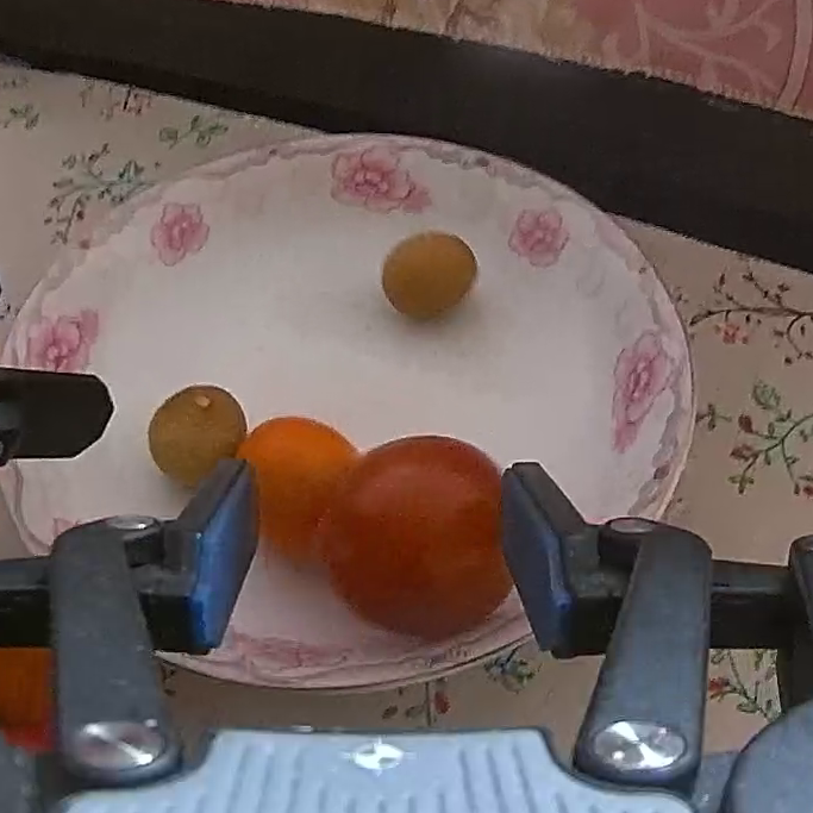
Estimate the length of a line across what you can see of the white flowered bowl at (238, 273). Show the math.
Real size ≈ 18.0 cm
Edges: (5, 352), (677, 316)
Apparent size = √((677 - 5)² + (352 - 316)²) = 673 px
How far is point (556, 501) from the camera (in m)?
0.119
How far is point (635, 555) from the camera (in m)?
0.094
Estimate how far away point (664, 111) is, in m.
0.278
